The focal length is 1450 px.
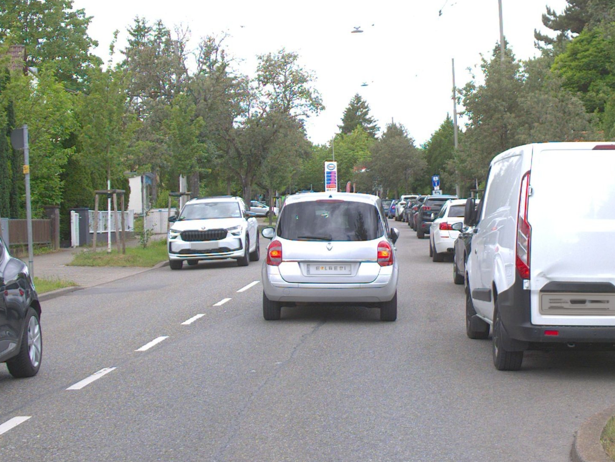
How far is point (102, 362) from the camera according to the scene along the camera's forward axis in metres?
14.0

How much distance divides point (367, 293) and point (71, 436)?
7738mm

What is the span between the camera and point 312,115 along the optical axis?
70360 mm

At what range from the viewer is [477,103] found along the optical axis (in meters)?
51.9

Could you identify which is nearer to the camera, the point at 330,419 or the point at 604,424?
the point at 604,424

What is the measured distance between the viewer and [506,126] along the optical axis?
51564 mm

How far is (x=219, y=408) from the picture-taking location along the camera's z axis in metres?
10.6

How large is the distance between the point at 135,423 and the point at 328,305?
271 inches

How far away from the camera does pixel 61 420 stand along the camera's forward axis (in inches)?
395

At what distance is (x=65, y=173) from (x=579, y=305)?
32.3 metres

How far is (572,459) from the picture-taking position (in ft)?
28.2

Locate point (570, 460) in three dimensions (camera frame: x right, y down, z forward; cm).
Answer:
(154, 134, 855)

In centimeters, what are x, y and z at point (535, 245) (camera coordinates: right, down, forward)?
(188, 12, 1200)

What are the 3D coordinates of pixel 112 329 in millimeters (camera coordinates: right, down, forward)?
(-2402, 1204, 17914)

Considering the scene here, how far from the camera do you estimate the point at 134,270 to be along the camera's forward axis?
114ft

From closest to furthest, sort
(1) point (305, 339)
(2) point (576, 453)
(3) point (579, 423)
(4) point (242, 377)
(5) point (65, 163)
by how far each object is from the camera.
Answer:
(2) point (576, 453)
(3) point (579, 423)
(4) point (242, 377)
(1) point (305, 339)
(5) point (65, 163)

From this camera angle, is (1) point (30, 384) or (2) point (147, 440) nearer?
(2) point (147, 440)

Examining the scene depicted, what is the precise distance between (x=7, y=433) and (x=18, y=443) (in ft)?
1.58

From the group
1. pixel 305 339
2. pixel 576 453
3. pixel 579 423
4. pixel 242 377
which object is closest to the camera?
pixel 576 453

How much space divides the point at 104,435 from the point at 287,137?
6240 centimetres

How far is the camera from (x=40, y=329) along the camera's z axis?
12616 mm

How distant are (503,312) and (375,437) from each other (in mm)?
4153

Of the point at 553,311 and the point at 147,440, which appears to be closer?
the point at 147,440
